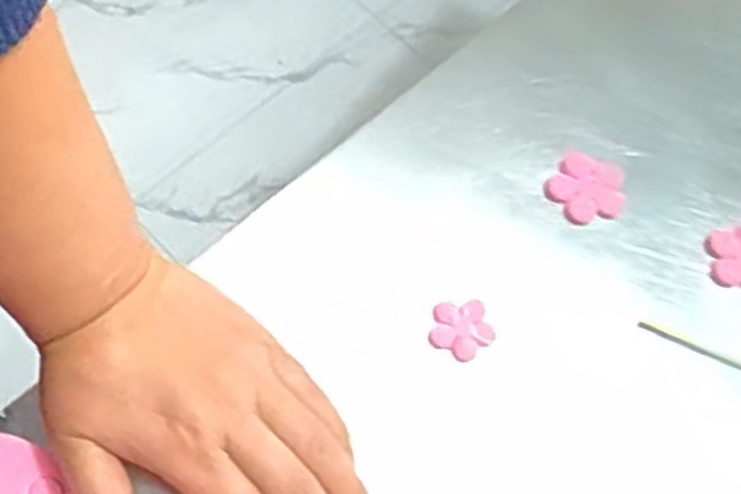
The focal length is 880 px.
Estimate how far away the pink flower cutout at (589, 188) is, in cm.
39.9
